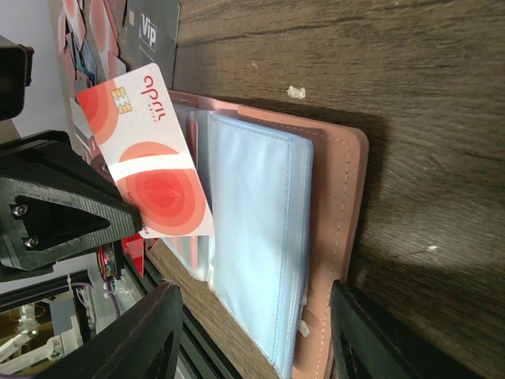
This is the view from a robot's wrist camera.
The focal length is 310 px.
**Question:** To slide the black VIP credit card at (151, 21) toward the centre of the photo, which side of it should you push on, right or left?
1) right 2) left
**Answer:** 2

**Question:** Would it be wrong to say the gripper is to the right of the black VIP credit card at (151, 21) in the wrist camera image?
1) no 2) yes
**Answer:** 1

